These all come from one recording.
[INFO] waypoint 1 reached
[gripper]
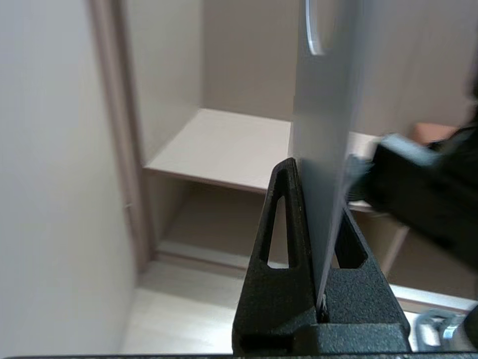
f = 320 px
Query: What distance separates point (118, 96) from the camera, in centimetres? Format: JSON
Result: {"estimate_cm": 75.6}
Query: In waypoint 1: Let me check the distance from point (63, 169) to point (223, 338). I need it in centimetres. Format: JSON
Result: {"estimate_cm": 68.7}
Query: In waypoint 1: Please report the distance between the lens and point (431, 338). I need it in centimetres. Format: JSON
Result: {"estimate_cm": 43.8}
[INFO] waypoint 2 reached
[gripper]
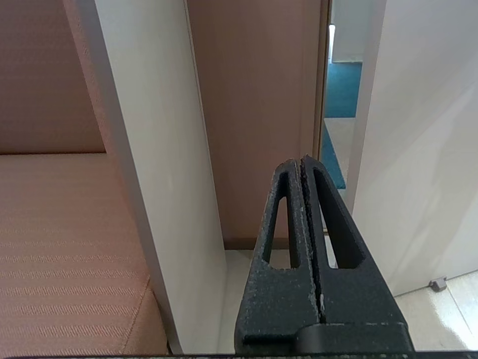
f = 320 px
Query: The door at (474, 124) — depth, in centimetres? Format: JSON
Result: {"estimate_cm": 58.8}
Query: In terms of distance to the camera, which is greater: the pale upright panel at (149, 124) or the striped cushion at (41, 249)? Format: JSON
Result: {"estimate": "striped cushion"}
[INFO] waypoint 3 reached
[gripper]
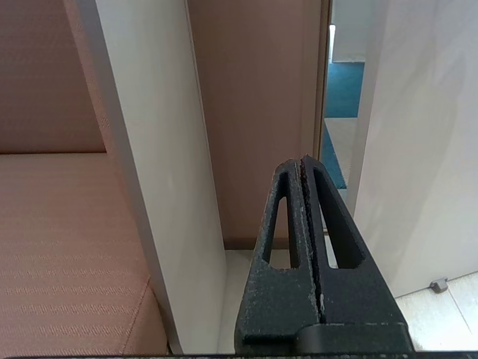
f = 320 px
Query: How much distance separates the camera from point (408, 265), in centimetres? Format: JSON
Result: {"estimate_cm": 79.7}
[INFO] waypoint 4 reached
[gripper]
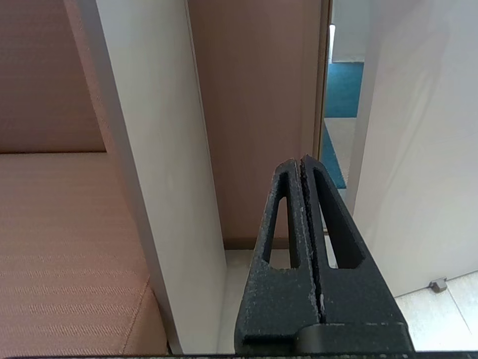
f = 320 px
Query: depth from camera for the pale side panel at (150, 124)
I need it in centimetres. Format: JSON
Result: {"estimate_cm": 45.5}
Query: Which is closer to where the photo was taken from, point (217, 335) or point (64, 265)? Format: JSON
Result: {"estimate": "point (64, 265)"}
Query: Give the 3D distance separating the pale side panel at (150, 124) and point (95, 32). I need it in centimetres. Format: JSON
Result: {"estimate_cm": 13.6}
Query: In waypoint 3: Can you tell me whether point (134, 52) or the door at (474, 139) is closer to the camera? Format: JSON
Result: {"estimate": "point (134, 52)"}
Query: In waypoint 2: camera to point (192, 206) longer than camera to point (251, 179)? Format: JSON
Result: {"estimate": false}
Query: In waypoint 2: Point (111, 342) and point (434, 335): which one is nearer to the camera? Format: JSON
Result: {"estimate": "point (111, 342)"}
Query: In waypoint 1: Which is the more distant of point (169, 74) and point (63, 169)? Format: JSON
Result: {"estimate": "point (169, 74)"}
